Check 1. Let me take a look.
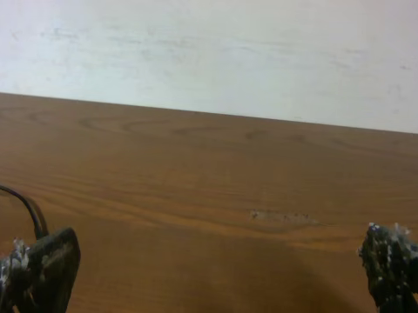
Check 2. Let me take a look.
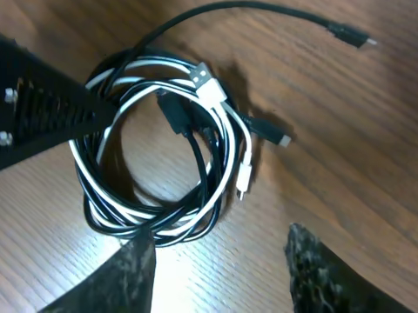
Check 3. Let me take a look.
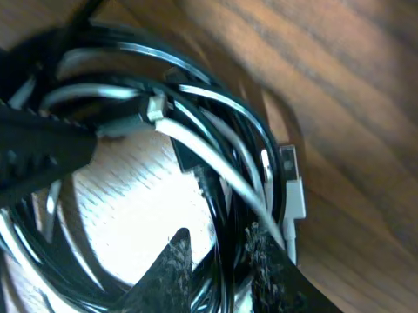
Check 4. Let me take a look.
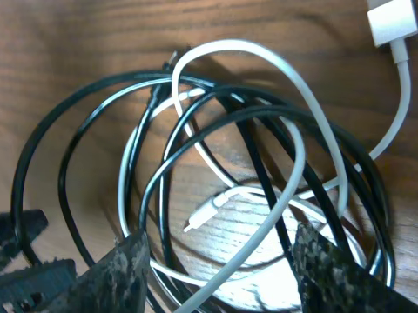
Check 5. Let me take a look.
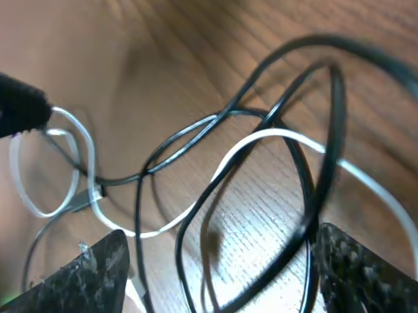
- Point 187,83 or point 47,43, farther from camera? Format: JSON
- {"value": "point 47,43"}
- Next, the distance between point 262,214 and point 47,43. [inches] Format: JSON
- {"value_in": 14.8}
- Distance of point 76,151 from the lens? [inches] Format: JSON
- {"value_in": 11.7}
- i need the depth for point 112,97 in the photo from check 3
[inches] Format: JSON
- {"value_in": 4.3}
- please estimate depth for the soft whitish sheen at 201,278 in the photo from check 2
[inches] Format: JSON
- {"value_in": 7.5}
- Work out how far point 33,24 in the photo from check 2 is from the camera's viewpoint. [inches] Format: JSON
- {"value_in": 8.9}
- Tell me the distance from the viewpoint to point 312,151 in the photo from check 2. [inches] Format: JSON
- {"value_in": 7.3}
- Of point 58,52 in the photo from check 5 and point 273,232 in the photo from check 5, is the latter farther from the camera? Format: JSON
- {"value": false}
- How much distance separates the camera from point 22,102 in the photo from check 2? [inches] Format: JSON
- {"value_in": 5.1}
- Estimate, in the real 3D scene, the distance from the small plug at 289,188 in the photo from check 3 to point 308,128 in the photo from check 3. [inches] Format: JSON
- {"value_in": 0.9}
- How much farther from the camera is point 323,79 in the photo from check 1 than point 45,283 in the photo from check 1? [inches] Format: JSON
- {"value_in": 18.1}
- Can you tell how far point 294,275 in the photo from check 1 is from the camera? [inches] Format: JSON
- {"value_in": 11.1}
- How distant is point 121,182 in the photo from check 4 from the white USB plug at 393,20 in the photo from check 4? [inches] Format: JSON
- {"value_in": 6.1}
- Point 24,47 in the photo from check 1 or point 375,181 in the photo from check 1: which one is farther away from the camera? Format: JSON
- {"value": "point 24,47 in the photo from check 1"}
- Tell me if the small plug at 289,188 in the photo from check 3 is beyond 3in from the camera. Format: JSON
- {"value": true}
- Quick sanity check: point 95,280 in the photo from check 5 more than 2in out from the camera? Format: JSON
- {"value": true}
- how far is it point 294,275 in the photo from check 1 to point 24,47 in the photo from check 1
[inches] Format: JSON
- {"value_in": 26.9}
